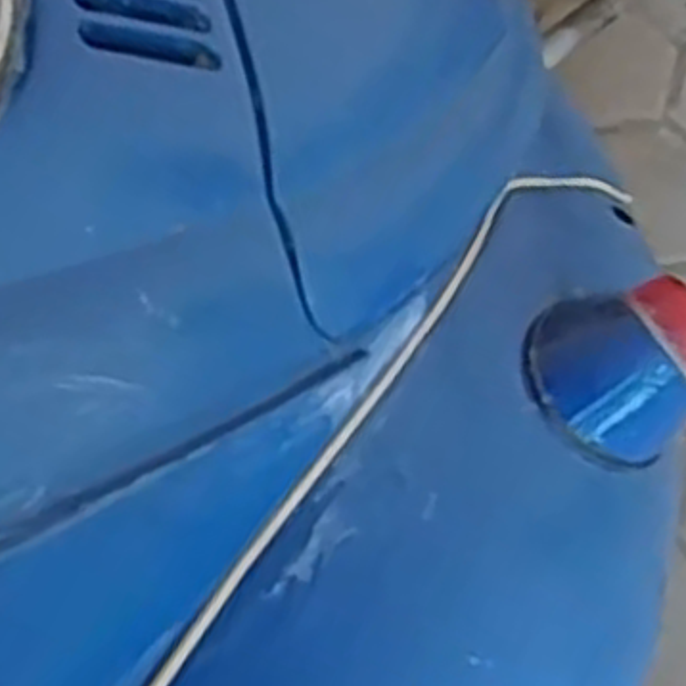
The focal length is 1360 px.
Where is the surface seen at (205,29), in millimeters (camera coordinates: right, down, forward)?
(-64, -147, 637)

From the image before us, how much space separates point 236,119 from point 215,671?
261mm

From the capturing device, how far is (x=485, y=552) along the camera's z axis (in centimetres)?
76.3

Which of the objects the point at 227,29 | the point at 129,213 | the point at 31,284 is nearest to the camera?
the point at 31,284

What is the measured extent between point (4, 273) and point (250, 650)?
243 millimetres

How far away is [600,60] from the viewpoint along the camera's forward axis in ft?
5.471

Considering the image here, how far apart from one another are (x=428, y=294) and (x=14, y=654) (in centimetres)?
39.1

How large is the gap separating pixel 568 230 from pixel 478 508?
14.26 inches

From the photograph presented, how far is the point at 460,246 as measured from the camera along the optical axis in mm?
914

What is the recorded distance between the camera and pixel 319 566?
2.285 ft

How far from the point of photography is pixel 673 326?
0.922 m

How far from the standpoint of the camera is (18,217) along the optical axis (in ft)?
1.705

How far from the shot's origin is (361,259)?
79.2cm

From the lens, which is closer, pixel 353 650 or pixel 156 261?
pixel 156 261

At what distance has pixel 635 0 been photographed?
1727mm

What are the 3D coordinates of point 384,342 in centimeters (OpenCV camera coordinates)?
(2.4, -0.1, 78.5)

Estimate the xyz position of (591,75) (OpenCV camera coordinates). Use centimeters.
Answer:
(31.0, -33.4, 167.2)

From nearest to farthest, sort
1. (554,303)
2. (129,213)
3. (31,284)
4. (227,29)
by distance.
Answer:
(31,284)
(129,213)
(227,29)
(554,303)

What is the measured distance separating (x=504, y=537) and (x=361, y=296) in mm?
162

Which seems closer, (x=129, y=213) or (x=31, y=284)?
(x=31, y=284)

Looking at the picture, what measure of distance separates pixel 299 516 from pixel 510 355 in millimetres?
222

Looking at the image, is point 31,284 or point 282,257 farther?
point 282,257

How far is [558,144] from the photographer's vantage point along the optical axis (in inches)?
45.77
